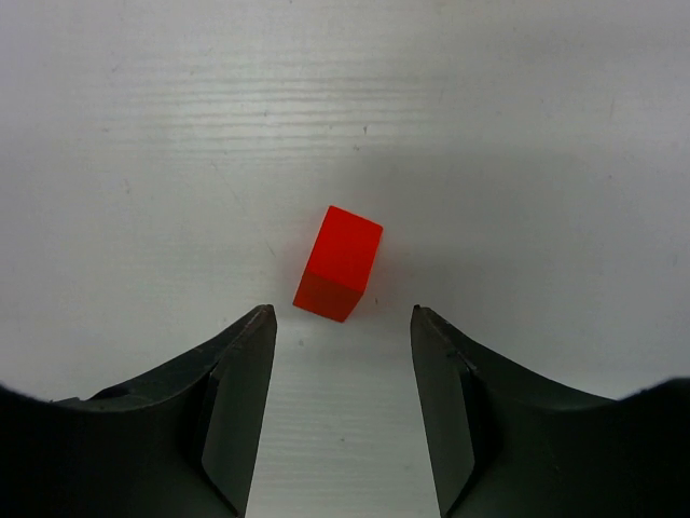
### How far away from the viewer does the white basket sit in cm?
No white basket in this image.

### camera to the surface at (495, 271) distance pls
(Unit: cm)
18.4

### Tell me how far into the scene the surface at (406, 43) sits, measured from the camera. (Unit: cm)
16.5

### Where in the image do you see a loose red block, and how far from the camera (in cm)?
(340, 262), 16.7 centimeters

